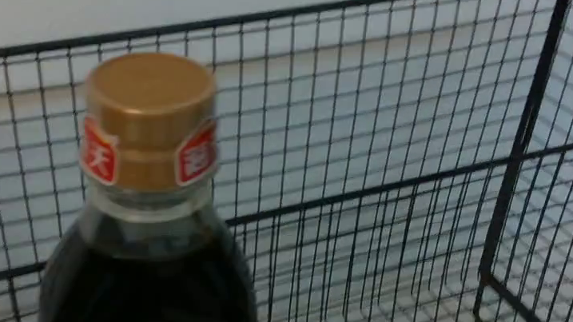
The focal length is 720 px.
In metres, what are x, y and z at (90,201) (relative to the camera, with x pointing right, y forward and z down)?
(-0.054, 0.197, 0.011)

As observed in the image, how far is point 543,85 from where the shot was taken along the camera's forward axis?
18.64 inches

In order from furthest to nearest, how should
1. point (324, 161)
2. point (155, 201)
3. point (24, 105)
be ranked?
1. point (324, 161)
2. point (24, 105)
3. point (155, 201)

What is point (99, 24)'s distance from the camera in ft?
1.15

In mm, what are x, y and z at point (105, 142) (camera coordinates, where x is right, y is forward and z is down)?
(-45, 179, -5)

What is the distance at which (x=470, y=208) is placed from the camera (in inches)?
19.92

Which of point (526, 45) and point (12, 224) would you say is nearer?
point (12, 224)

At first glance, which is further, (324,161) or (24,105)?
(324,161)

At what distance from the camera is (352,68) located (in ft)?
1.38

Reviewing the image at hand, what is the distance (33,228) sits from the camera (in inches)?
14.70

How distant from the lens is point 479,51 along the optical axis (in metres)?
0.46

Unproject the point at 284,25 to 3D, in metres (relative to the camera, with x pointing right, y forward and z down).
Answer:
(-0.002, 0.393, -0.072)

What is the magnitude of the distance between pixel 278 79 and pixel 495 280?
0.23 meters

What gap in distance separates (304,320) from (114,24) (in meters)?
0.25

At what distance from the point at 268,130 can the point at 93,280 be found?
0.23 m

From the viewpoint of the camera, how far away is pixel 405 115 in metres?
0.45

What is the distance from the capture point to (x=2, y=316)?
39.0 centimetres

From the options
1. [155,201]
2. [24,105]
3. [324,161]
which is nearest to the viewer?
[155,201]

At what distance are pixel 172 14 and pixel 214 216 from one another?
0.18 m

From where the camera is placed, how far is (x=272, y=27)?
1.283 feet

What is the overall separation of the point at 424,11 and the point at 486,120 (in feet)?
0.32

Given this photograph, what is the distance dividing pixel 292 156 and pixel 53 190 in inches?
5.53
